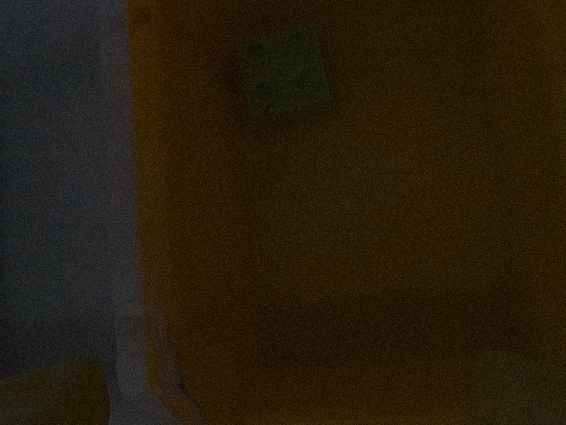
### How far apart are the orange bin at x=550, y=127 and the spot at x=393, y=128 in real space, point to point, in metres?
around 0.076 m

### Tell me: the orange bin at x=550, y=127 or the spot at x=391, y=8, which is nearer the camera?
the orange bin at x=550, y=127

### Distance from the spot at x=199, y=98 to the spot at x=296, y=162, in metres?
around 0.058 m

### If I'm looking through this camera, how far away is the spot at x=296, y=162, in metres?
around 0.215 m

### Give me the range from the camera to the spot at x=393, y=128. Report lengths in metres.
around 0.207 m

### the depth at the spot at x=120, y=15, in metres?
around 0.152 m

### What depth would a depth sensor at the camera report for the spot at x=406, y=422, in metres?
around 0.165 m

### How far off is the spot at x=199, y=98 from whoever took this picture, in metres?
around 0.170 m

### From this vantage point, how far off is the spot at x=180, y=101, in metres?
around 0.157 m

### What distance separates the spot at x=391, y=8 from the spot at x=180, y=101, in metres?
around 0.102 m

